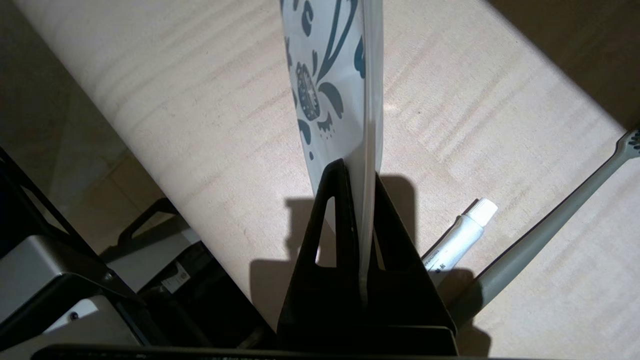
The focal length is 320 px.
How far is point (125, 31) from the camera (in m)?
0.19
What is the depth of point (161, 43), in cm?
18.6
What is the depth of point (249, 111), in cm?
17.7
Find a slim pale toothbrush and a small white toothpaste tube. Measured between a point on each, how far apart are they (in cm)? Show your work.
Slim pale toothbrush: at (549, 230), depth ≈ 15.4 cm
Small white toothpaste tube: at (462, 234), depth ≈ 15.4 cm
Offset in the image plane ≈ 4.2 cm
Depth offset = 15.4 - 15.4 = 0.0 cm
Total distance = sqrt(offset in the image plane^2 + depth offset^2) = sqrt(4.2^2 + 0.0^2) = 4.2 cm
